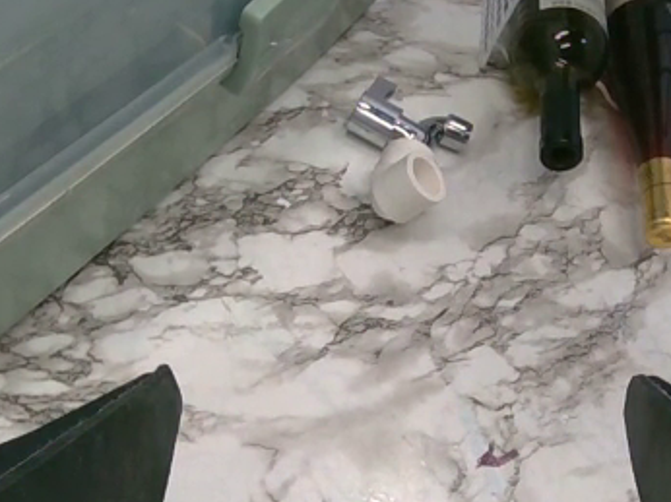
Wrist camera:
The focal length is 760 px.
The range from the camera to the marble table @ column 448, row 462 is 40.7 centimeters.
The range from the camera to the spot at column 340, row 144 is 51.9 centimeters.
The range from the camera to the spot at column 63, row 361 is 38.7 centimeters.
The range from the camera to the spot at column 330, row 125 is 52.5 centimeters.
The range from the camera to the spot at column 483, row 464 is 41.1 centimeters.
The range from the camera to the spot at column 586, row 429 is 44.1 centimeters.
